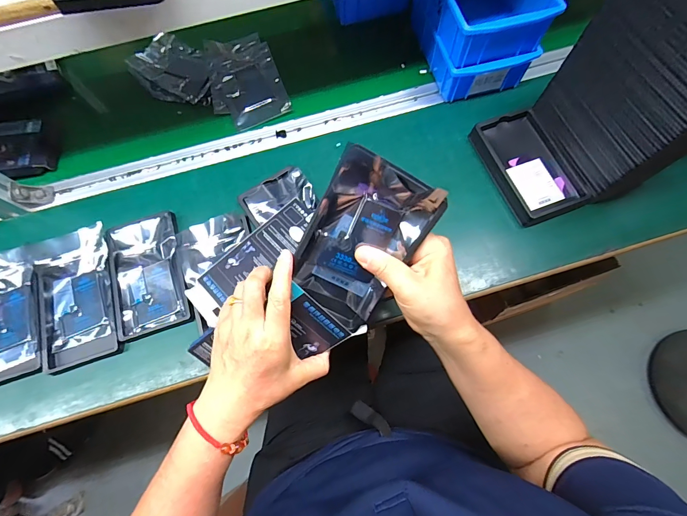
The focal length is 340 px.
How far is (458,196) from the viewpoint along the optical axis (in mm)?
489

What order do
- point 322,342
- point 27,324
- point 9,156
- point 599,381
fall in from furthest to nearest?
point 599,381
point 9,156
point 27,324
point 322,342

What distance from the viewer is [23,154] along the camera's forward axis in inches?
19.77

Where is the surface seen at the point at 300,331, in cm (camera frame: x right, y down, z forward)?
(-4.4, 7.6, 35.2)

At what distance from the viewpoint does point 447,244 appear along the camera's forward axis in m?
0.303

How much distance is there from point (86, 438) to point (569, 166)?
1409mm

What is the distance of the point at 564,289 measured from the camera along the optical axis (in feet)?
2.600

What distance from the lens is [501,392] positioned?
1.075 ft

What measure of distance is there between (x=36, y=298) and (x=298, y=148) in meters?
0.405

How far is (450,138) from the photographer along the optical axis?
0.516 meters

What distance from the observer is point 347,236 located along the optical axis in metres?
0.308

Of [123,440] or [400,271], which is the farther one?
[123,440]

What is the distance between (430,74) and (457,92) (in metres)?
0.070

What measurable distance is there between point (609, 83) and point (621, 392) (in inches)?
41.00

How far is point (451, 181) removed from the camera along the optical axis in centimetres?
49.5

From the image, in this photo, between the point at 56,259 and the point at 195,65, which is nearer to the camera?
the point at 56,259

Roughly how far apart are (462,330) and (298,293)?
0.152 metres

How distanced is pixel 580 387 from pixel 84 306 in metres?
1.312

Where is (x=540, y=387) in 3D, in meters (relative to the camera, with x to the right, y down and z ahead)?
(0.196, 0.129, 0.341)

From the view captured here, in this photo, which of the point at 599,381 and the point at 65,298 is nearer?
the point at 65,298

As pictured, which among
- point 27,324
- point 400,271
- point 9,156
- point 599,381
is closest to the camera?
point 400,271

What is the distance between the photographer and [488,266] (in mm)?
449

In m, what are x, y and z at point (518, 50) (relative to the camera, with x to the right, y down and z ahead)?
(0.241, -0.286, 0.471)
